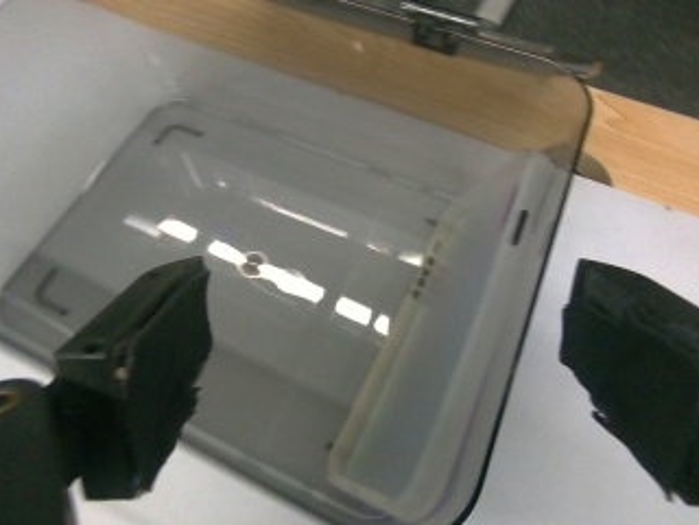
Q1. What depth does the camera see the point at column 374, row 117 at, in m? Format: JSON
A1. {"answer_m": 0.290}

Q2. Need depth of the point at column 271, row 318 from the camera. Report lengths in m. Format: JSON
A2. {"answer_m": 0.233}

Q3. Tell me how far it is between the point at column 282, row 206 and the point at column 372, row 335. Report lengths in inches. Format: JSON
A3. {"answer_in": 3.4}

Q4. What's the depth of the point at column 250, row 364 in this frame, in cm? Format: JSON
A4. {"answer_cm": 22.3}

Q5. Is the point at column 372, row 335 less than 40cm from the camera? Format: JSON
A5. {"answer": true}

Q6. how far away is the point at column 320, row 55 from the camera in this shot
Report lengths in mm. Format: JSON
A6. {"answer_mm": 315}

